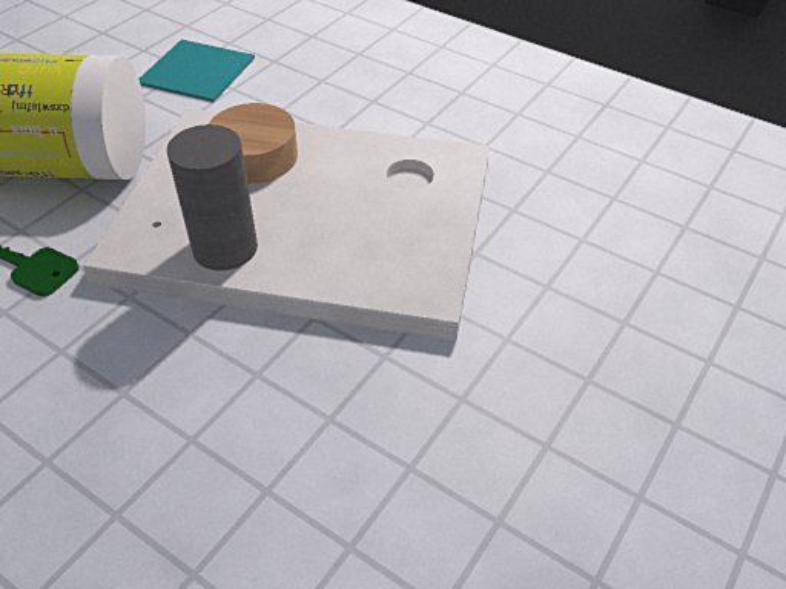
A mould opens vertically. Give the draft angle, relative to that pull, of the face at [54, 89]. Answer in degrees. 60
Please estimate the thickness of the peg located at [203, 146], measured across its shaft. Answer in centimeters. 3
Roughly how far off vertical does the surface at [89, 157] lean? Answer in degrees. 3
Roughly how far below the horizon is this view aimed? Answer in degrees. 48
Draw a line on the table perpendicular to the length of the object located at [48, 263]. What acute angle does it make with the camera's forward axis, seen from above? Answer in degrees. 28
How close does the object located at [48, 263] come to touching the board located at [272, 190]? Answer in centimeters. 1
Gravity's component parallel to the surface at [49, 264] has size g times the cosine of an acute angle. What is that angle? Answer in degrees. 89
